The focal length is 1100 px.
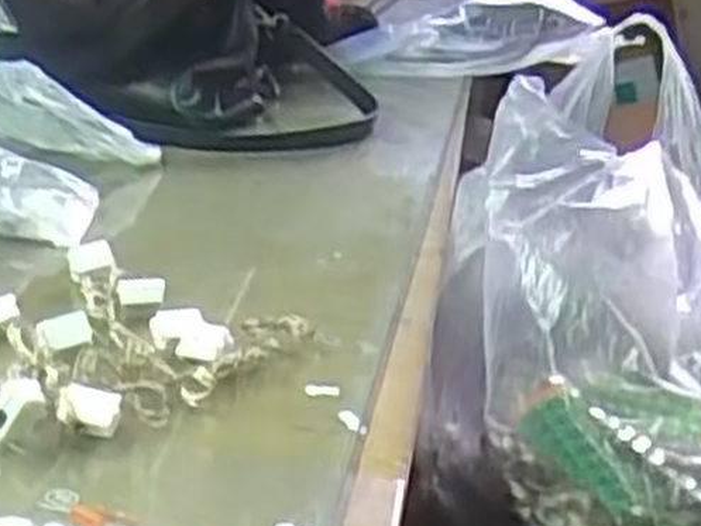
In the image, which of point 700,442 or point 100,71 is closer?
point 700,442

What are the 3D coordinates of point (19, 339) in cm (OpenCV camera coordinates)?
(-16.6, 3.8, 53.9)

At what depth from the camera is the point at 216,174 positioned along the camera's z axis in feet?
2.81

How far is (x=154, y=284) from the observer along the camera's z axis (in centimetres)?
62.0

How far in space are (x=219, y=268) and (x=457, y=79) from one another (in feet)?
1.39

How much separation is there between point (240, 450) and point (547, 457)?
0.21 metres

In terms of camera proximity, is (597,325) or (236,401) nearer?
(236,401)

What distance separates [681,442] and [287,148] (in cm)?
40.7

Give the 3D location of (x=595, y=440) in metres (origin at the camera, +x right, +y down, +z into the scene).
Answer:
(0.133, 0.098, 0.630)

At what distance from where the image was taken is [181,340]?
0.58 m

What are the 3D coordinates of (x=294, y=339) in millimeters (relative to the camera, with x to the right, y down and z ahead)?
(-31, 41, 594)

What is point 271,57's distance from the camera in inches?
41.88

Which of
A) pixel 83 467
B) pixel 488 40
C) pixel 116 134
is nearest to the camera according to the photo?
pixel 83 467

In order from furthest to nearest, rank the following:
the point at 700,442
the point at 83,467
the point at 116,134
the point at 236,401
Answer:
1. the point at 116,134
2. the point at 700,442
3. the point at 236,401
4. the point at 83,467

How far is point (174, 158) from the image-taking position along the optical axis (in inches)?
34.32

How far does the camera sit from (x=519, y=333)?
66.3 cm

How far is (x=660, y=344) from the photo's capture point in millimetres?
667

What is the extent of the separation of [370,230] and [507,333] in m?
0.14

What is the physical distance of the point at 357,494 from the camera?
1.613 feet

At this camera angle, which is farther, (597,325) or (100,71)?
(100,71)

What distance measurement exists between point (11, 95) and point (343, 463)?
0.46m

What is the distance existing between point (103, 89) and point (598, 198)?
47.6 cm

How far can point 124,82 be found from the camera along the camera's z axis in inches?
37.38
